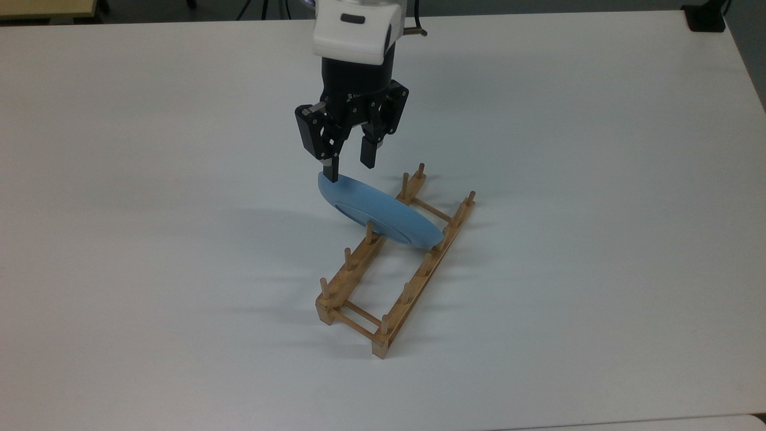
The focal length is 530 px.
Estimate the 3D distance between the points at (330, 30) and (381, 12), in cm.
5.2
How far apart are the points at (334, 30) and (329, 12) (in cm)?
2.5
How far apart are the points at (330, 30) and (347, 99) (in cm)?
11.5
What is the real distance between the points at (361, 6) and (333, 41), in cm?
4.6
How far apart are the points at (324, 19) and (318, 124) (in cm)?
12.2
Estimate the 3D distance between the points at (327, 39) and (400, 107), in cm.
18.4
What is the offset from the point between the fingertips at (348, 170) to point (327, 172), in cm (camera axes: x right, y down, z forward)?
-2.3, 0.5, -3.4
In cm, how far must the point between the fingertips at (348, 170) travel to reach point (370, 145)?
4.2
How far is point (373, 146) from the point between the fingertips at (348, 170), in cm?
4.4
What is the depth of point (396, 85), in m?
0.616
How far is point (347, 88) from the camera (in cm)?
53.9
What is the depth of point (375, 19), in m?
0.468
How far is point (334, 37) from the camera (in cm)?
45.5
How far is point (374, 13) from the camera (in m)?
0.471
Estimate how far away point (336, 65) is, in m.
0.529
